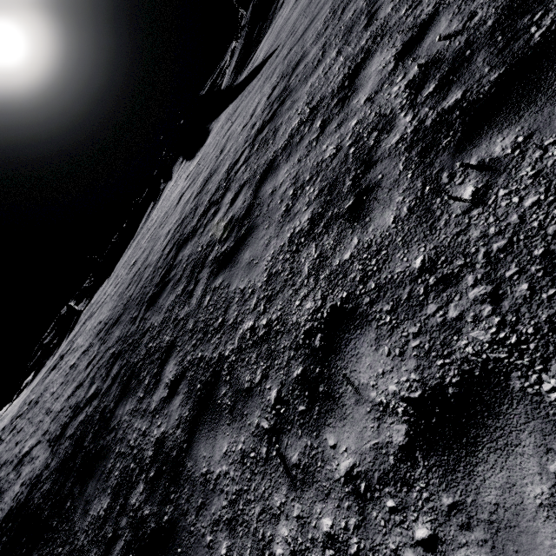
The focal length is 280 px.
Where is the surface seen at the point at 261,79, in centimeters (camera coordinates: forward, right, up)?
(1166, -71, 833)

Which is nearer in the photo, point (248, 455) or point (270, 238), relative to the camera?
point (248, 455)

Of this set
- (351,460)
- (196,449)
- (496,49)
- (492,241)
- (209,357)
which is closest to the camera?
(492,241)

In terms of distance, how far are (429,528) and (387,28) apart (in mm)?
5688

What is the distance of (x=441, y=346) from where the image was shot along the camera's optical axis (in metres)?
1.72

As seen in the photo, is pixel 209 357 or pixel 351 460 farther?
pixel 209 357

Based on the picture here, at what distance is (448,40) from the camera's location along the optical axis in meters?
2.88

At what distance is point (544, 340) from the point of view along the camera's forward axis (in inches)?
54.1

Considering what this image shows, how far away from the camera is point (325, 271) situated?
9.31 ft

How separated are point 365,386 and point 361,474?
0.54m

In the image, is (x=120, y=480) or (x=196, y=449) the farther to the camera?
(x=120, y=480)

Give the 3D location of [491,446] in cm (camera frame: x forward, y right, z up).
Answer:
(137, 105, -83)

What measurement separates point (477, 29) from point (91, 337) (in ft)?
58.0

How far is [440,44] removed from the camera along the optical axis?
2961mm

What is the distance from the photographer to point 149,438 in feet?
14.7

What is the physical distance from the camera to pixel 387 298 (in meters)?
2.15

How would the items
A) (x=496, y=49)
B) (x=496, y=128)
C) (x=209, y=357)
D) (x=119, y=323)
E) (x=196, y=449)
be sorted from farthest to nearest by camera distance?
(x=119, y=323) > (x=209, y=357) > (x=196, y=449) > (x=496, y=49) > (x=496, y=128)

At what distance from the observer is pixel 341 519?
5.82 feet

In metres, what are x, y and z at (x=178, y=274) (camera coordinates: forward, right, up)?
(7.34, -2.63, 0.08)

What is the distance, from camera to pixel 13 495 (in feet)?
33.3

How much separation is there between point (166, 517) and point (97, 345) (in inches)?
432

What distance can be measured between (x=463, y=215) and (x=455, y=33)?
2.31 meters

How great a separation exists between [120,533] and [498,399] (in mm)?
5211
